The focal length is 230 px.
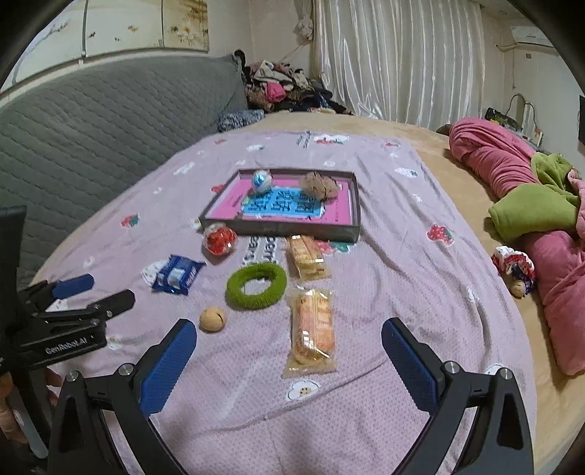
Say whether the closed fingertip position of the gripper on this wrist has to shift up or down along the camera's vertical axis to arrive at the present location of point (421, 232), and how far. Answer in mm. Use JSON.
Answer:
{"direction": "up", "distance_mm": 81}

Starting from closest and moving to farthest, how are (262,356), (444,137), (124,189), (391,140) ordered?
(262,356) → (124,189) → (391,140) → (444,137)

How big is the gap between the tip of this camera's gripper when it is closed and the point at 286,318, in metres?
0.14

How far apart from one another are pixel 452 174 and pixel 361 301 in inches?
27.37

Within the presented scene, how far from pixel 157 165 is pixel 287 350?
95.8cm

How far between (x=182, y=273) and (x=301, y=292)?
0.18 metres

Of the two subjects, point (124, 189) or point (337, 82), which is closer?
point (124, 189)

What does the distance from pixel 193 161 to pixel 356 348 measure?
0.79 m

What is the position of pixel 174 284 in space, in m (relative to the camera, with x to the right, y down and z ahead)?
(-0.172, 0.043, 0.302)

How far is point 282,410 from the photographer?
185mm

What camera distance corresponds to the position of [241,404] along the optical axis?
0.19 metres

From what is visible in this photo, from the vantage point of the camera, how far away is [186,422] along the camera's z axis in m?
0.17

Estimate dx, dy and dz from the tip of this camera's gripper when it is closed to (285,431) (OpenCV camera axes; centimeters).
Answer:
(-0.6, 13.4, 4.0)

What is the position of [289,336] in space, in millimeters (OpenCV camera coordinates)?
(-1, 93, 247)

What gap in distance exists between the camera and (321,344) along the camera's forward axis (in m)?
0.21

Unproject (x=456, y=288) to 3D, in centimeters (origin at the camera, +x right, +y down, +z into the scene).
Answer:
(25.3, 5.0, 27.2)

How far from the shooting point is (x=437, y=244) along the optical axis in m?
0.35

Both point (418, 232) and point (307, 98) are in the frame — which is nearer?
point (418, 232)

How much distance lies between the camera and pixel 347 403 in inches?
7.38

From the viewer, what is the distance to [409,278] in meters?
0.29

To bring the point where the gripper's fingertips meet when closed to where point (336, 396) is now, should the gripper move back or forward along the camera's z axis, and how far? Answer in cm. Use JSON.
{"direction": "forward", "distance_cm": 6.5}

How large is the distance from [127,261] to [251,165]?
1.460ft

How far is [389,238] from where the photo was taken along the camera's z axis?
37.3 centimetres

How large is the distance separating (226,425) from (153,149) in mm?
1025

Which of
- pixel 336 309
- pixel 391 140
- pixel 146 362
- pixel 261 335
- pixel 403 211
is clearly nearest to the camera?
pixel 146 362

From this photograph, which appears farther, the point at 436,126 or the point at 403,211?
the point at 436,126

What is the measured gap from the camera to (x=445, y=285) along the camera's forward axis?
0.28 metres
